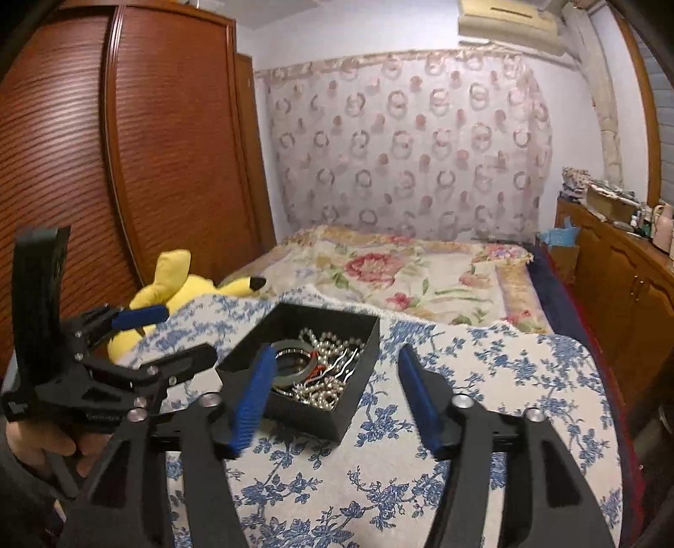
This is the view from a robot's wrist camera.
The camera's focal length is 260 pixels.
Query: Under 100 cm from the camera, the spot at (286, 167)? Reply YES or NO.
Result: NO
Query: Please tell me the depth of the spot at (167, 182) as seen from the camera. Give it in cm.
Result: Somewhere near 82 cm.
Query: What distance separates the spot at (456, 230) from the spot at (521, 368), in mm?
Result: Looks like 1881 mm.
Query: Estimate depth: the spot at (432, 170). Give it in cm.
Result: 177 cm or so.
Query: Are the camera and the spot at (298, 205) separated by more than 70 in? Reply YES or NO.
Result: YES
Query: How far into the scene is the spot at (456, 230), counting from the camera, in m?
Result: It's about 1.90 m away.
